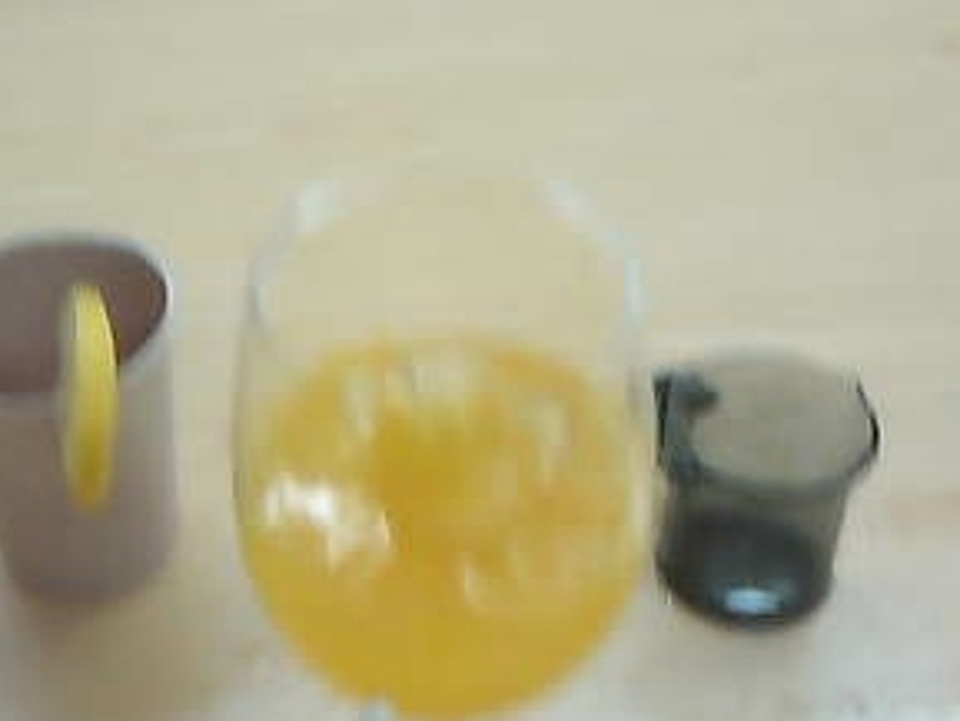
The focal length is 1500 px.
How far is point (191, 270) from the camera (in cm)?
57.0
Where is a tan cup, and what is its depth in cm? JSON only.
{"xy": [48, 413], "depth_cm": 37.9}
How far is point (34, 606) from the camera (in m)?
0.447
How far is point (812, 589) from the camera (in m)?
0.429
